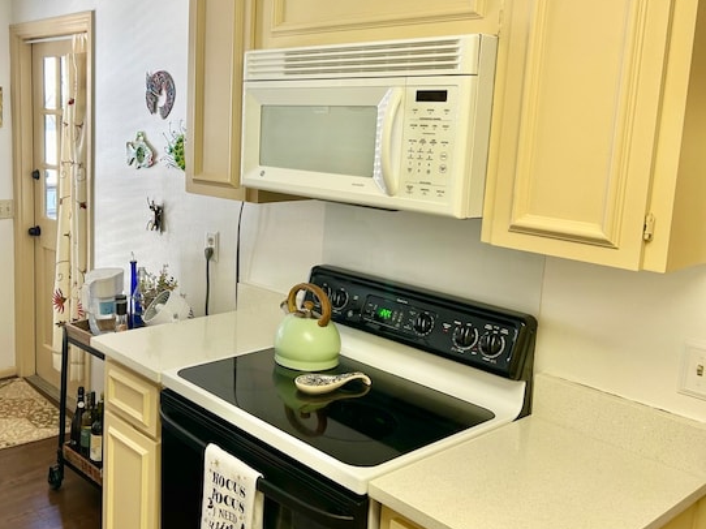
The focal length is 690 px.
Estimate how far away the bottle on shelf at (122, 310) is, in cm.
269.7
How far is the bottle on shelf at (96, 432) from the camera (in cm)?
277.4
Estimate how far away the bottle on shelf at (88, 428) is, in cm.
291.2
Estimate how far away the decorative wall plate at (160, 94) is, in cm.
288.1
